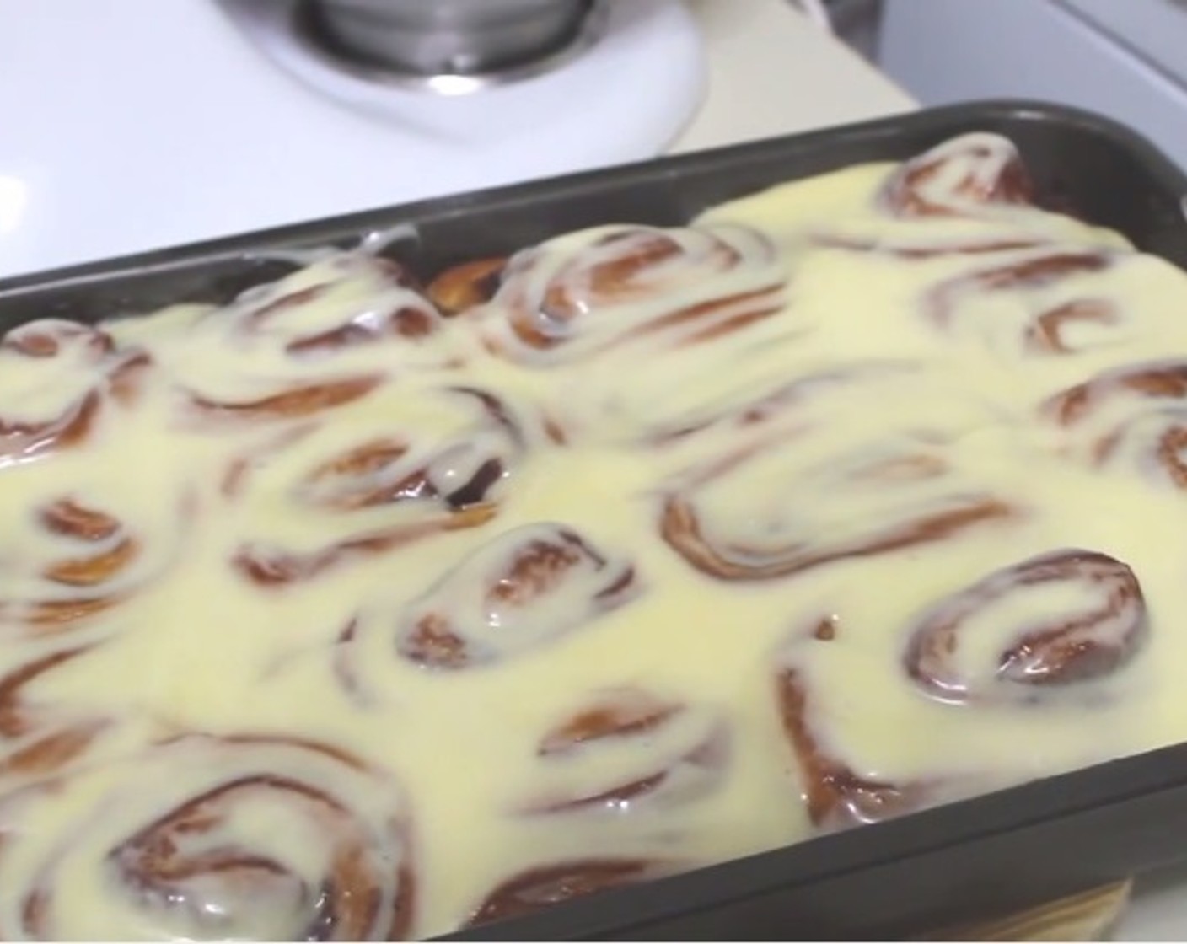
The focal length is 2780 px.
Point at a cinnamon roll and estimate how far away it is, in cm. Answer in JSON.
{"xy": [829, 490], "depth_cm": 64.0}
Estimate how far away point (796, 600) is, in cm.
61.0
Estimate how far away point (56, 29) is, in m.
0.772
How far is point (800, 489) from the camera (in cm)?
64.2
